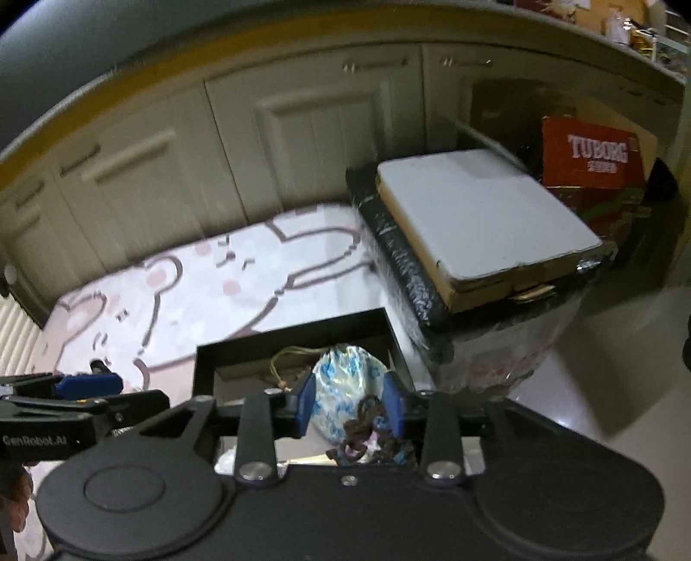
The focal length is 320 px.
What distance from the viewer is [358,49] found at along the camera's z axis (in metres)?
0.383

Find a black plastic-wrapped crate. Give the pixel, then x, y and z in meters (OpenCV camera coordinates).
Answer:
[401,276], at (0.051, -0.026, 0.340)

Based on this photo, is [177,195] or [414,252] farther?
[177,195]

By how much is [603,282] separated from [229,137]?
0.820 m

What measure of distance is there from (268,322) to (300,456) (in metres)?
0.181

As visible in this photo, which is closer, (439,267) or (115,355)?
(439,267)

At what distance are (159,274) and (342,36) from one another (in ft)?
1.620

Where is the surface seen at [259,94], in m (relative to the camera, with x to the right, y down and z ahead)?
(-0.143, -0.317, 0.406)

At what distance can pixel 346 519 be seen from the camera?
45mm

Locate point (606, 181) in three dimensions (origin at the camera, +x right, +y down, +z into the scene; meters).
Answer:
(0.412, -0.194, 0.377)

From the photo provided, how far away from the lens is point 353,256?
0.467m

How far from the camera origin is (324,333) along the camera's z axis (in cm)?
32.4

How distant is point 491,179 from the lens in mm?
361

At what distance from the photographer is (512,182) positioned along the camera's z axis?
0.351m

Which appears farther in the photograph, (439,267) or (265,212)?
(265,212)

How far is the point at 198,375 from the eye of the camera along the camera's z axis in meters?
0.284

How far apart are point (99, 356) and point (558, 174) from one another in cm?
75.3

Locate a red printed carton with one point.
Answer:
[595, 156]

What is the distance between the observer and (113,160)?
401 millimetres
